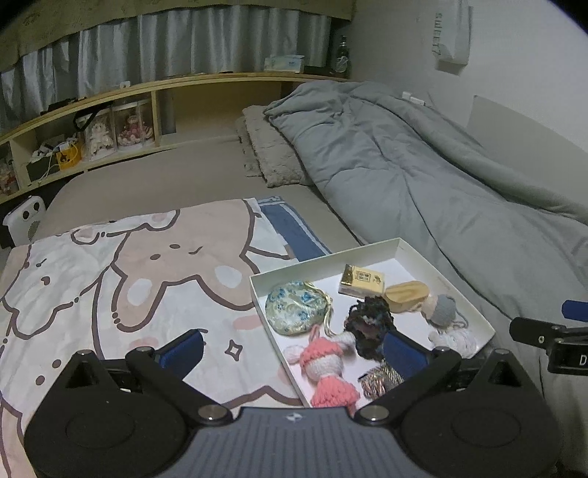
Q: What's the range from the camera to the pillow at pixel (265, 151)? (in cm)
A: About 81.0 centimeters
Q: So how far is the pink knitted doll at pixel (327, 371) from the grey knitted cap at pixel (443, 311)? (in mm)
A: About 219 millimeters
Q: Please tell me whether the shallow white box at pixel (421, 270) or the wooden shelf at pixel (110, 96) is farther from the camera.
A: The wooden shelf
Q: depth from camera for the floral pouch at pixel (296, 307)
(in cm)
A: About 39.0 centimeters
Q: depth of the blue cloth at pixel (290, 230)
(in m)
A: About 0.590 meters
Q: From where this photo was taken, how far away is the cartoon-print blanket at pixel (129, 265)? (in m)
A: About 0.471 meters
